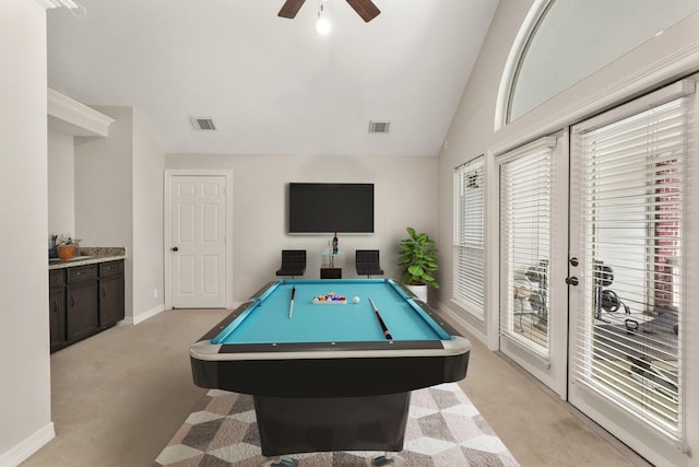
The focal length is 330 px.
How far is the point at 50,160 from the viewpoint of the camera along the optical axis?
163 inches

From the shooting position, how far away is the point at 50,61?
12.6ft

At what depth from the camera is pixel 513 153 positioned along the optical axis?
3025mm

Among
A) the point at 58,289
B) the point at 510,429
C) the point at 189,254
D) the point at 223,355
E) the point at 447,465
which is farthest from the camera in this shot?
the point at 189,254

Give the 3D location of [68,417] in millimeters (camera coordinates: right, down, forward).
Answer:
(-1925, 1256, 2285)

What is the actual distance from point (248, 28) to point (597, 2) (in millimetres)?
3156

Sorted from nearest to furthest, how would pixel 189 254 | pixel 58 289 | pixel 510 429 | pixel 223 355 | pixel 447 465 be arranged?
pixel 223 355 < pixel 447 465 < pixel 510 429 < pixel 58 289 < pixel 189 254

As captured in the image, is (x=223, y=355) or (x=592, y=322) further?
(x=592, y=322)

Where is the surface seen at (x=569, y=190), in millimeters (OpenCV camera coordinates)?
(1608, -311, 2439)

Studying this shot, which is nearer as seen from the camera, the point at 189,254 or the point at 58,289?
the point at 58,289

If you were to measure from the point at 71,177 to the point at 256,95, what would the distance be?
262 centimetres

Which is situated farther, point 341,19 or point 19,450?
point 341,19

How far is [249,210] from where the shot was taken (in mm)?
5277

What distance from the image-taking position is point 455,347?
1.38 metres

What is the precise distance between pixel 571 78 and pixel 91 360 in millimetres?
4847

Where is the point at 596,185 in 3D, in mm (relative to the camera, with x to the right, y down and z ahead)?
(1637, -318, 2209)

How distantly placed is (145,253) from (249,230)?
4.76 ft

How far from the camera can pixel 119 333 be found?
4039mm

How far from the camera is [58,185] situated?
4.21 metres

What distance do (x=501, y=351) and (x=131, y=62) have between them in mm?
5207

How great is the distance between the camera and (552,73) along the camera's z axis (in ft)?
8.95

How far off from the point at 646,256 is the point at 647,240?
0.10 metres

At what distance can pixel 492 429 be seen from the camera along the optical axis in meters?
2.12
